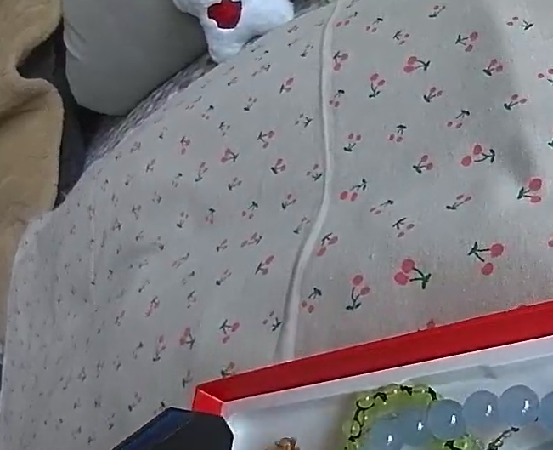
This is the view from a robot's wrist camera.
Operator: please estimate depth for the spot at [81, 203]
[a] 55.9 centimeters
[b] 105.0 centimeters
[c] 197.0 centimeters
Robot: a
Operator: Compare the depth of the spot at [76, 400] and the spot at [176, 442]. Which is farther?
[a] the spot at [76, 400]
[b] the spot at [176, 442]
Robot: a
Operator: camera to the spot at [71, 116] distance pls
[a] 49.7 centimeters
[b] 85.5 centimeters
[c] 28.9 centimeters
Robot: b
Operator: Which one is more in the foreground, the spot at [474, 299] or the spot at [9, 81]?
[a] the spot at [474, 299]
[b] the spot at [9, 81]
Robot: a
Operator: Please report the distance between the lens and the spot at [260, 76].
[a] 75.1 centimeters
[b] 11.9 centimeters
[c] 22.0 centimeters
[d] 40.7 centimeters
Robot: d
